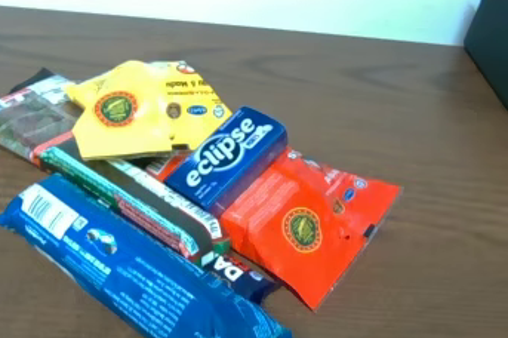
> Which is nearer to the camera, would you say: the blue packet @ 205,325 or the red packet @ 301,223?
The blue packet.
